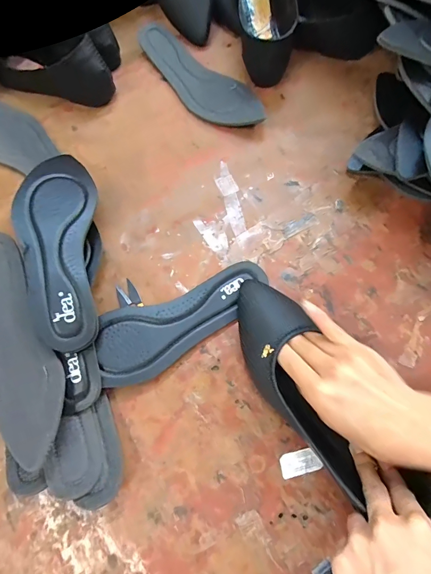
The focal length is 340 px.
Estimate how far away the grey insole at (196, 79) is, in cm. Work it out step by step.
Endpoints: (138, 31), (263, 121)
Real size ≈ 21.5 cm
Apparent size = √((263 − 138)² + (121 − 31)²) = 154 px
Depth = focal length × real size ÷ apparent size = 340 × 21.5 ÷ 154 = 47.5 cm
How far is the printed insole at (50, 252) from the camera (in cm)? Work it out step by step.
Endpoints: (51, 158), (62, 352)
Real size ≈ 21.1 cm
Apparent size = √((62 − 51)² + (352 − 158)²) = 194 px
Depth = focal length × real size ÷ apparent size = 340 × 21.1 ÷ 194 = 37.0 cm
